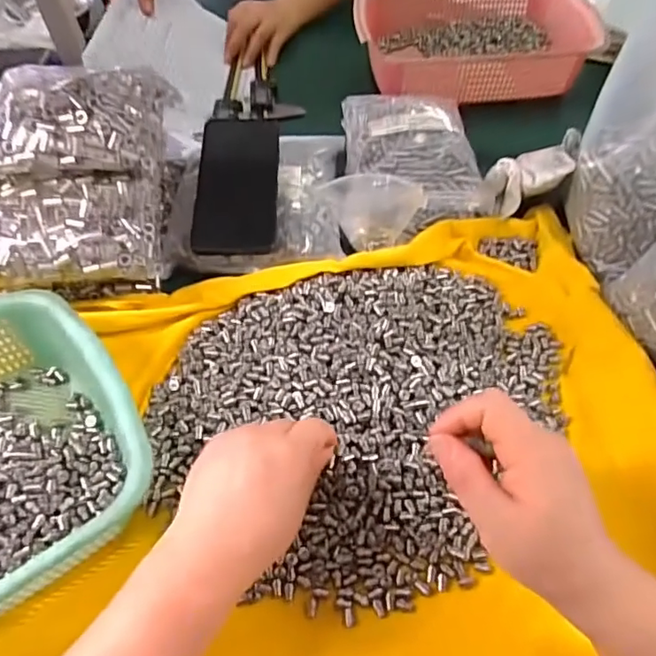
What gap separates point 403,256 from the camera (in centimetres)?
50.2

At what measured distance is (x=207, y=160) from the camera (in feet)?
1.717

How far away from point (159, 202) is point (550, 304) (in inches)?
15.43

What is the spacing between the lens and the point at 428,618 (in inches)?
13.38

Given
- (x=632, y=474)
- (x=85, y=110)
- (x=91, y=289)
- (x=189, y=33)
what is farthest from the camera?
(x=189, y=33)

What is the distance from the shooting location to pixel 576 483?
0.266 meters

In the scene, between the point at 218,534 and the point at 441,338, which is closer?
the point at 218,534

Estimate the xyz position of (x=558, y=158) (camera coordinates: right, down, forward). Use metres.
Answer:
(0.213, -0.157, 0.494)

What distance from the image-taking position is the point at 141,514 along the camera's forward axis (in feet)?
1.246

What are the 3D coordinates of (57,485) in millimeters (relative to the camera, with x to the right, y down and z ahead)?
(-190, 110, 374)

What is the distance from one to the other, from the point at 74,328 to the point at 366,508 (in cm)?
24.9

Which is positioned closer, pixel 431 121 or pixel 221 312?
pixel 221 312

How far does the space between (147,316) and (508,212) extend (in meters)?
0.362

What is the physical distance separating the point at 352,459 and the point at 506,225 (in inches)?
11.92

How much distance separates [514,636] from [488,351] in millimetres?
214

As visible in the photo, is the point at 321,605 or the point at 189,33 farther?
the point at 189,33

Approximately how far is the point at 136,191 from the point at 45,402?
0.620 feet

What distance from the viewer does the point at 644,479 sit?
14.88 inches

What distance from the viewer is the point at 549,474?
26.0cm

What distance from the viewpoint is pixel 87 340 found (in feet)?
1.269

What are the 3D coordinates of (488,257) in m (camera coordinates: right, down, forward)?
(0.153, -0.068, 0.511)

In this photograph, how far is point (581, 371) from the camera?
441mm

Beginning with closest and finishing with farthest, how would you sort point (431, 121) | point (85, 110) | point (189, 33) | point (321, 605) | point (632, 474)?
point (321, 605) → point (632, 474) → point (85, 110) → point (431, 121) → point (189, 33)
